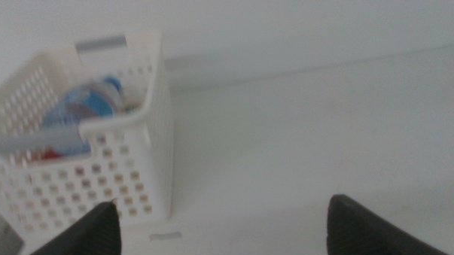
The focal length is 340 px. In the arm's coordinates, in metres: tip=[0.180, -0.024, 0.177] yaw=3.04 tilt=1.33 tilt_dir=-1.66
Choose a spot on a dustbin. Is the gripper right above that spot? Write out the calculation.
Dustbin: at (108, 180)
Where the gripper would land: below the image
Error right in the image ≈ -0.105 m
Error up in the image ≈ 0.144 m
Image right, in the arm's axes = (cos(yaw), sin(yaw)) = (cos(3.04), sin(3.04)) = (-0.995, 0.101)
Image up, in the arm's axes = (-sin(yaw), cos(yaw)) = (-0.101, -0.995)
Move = error right * image right + error up * image up = -0.105 * (-0.995, 0.101) + 0.144 * (-0.101, -0.995) = (0.090, -0.154) m
Goal = tip + move = (0.180, -0.024) + (0.090, -0.154) = (0.270, -0.178) m
Distance to move = sqrt(0.090^2 + (-0.154)^2) = 0.178 m
Lined up (within 0.02 m)? 0.178 >= 0.02, so no
